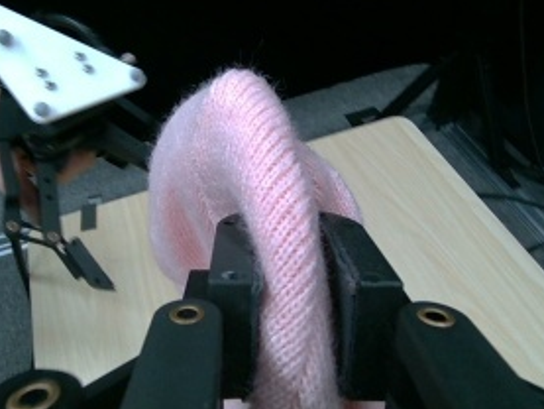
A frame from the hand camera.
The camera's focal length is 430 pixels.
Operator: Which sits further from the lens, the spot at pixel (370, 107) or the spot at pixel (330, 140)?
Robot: spot at pixel (370, 107)
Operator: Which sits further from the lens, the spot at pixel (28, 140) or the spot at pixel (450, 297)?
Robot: spot at pixel (450, 297)
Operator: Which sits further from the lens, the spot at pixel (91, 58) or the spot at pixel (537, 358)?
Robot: spot at pixel (537, 358)
